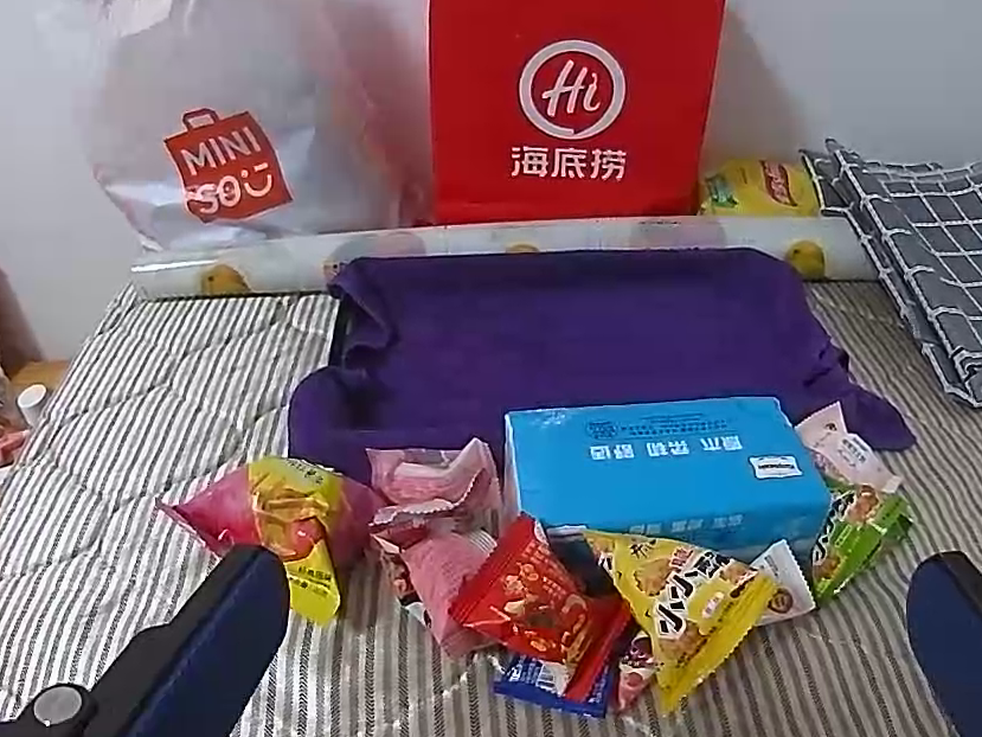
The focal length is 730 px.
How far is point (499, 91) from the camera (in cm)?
55.6
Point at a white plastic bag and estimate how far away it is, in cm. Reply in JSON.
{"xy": [218, 102], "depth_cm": 47.4}
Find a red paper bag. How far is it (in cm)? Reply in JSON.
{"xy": [567, 49], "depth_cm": 54.0}
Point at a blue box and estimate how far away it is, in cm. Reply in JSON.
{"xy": [725, 476], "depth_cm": 35.3}
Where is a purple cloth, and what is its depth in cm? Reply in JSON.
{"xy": [449, 343], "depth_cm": 52.3}
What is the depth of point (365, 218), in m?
0.584
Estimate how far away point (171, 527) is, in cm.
36.0
